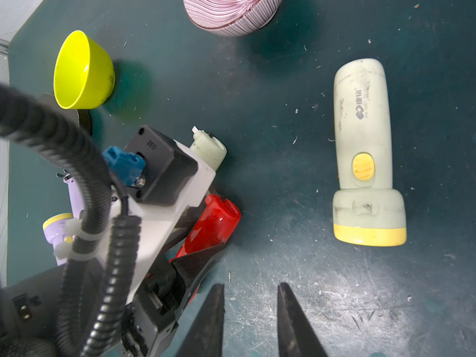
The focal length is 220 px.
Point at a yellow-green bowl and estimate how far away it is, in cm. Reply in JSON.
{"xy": [91, 78], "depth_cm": 32.8}
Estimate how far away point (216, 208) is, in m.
0.212
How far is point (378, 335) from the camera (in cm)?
17.2
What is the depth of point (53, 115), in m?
0.061
